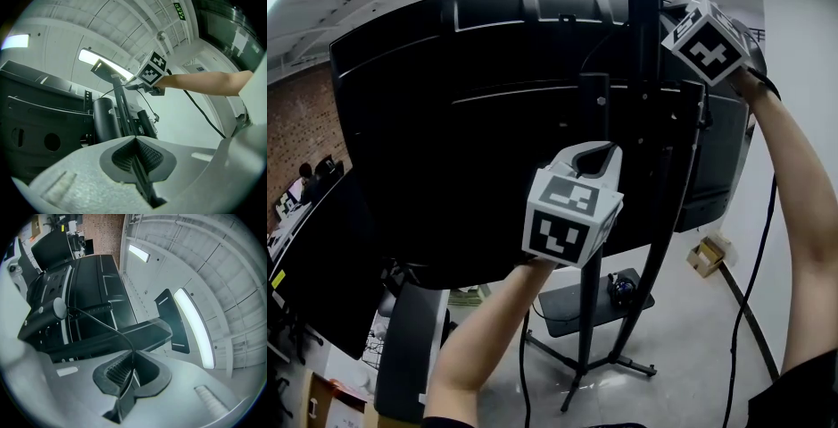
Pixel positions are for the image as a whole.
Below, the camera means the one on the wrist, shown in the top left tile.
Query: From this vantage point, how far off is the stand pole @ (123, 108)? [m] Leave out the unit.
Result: 0.245
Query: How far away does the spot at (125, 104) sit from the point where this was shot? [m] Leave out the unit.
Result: 0.274
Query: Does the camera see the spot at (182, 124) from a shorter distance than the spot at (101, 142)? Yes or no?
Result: No
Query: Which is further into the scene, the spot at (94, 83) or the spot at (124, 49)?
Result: spot at (94, 83)
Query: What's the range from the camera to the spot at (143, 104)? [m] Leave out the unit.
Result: 1.715
